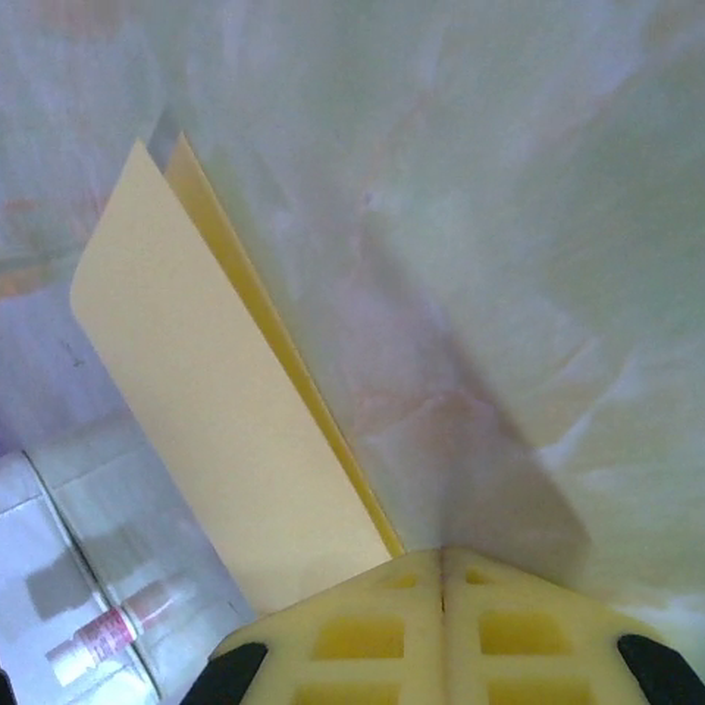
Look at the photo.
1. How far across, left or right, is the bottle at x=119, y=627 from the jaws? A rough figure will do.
Left 225 mm.
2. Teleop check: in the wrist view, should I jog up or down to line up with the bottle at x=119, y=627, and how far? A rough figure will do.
Down 275 mm.
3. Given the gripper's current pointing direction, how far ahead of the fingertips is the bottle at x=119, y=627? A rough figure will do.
216 mm.
